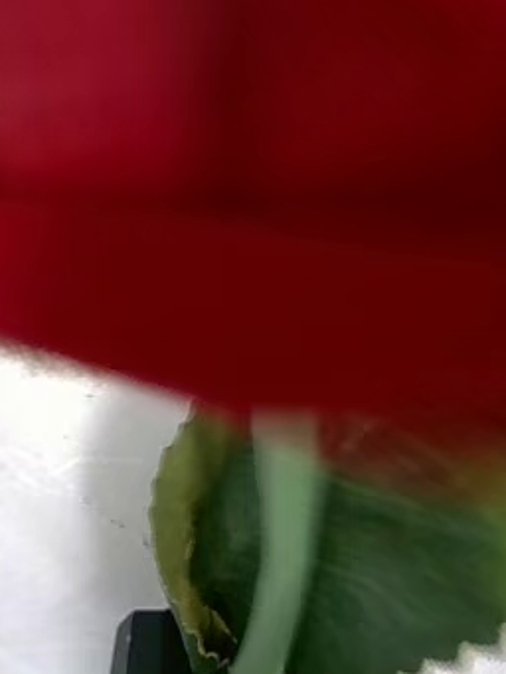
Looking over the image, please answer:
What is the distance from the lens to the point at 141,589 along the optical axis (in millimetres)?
111

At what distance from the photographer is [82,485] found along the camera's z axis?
10.3cm

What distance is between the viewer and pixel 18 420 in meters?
0.10

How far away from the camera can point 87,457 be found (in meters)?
0.10

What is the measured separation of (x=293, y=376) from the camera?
93 mm

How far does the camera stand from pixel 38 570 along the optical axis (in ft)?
0.36

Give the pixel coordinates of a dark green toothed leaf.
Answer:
(404, 580)

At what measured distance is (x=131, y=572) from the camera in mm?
110
